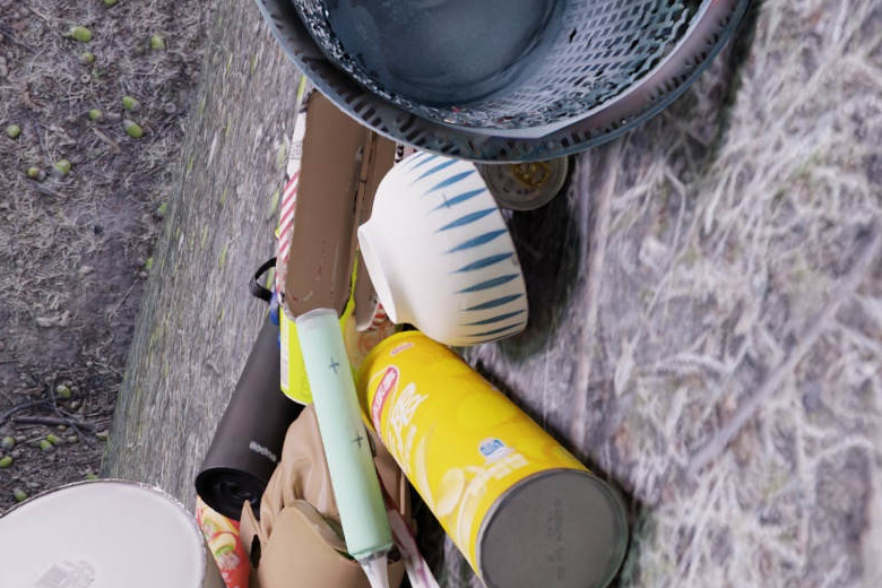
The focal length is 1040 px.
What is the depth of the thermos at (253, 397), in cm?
85.0
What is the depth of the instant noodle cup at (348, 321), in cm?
76.9
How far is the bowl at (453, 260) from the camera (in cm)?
58.1
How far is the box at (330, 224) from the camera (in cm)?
66.4
